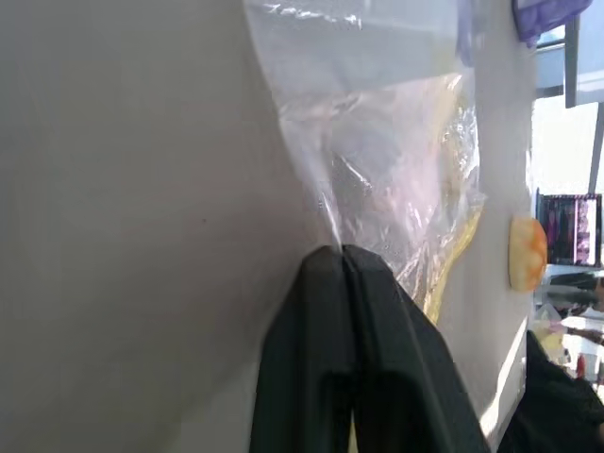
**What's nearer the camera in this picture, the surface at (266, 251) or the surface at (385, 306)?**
The surface at (385, 306).

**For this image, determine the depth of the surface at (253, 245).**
Roughly 0.088 m.

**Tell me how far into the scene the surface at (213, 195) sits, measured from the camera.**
Roughly 0.082 m.

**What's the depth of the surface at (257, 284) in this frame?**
Roughly 0.087 m.

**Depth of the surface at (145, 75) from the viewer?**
Roughly 0.073 m.

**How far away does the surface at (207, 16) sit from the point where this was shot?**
Roughly 0.079 m.

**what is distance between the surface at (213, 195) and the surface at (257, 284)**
Roughly 0.023 m.

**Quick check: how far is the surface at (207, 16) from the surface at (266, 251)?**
Roughly 0.053 m.

